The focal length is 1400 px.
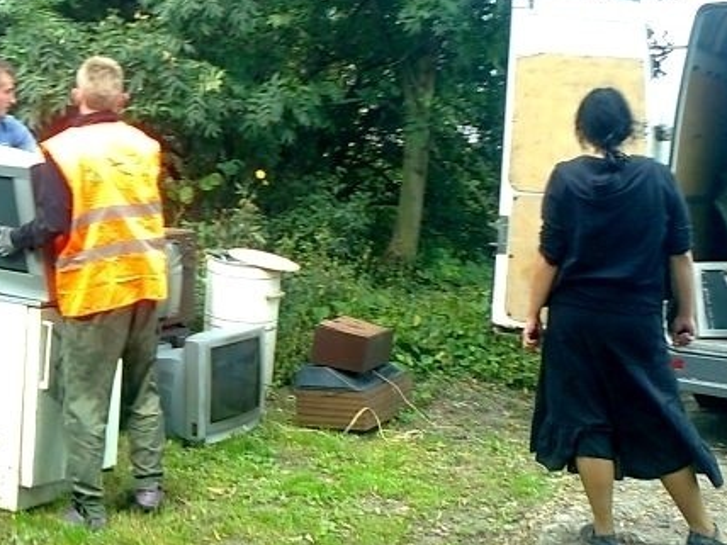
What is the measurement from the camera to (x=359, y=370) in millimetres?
7607

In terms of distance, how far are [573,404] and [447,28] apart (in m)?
5.28

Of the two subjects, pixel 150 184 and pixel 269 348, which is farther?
pixel 269 348

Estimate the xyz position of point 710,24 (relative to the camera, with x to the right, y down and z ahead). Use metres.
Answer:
(1.96, -1.40, 8.08)

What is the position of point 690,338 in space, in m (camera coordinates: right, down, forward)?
(1.28, 0.26, 5.62)

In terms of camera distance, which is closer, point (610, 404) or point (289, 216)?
point (610, 404)

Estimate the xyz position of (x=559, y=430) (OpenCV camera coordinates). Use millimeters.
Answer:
(751, 607, 5471)

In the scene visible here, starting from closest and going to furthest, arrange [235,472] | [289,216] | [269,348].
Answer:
[235,472] < [269,348] < [289,216]

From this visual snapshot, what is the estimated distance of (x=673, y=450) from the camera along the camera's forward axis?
5.39 m

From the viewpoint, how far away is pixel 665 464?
540 cm

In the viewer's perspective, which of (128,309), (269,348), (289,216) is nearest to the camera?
(128,309)

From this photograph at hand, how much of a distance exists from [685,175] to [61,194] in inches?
171

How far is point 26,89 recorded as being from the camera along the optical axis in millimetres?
9043

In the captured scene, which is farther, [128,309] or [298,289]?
[298,289]

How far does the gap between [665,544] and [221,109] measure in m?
4.96

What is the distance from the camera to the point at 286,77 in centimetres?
1042

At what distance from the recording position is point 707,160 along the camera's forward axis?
8715mm

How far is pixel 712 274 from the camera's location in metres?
8.16

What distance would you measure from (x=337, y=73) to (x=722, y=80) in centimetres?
359

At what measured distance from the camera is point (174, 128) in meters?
9.92

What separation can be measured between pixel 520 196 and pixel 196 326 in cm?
203

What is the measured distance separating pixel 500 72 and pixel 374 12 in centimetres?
114

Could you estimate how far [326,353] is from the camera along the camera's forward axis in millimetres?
7647
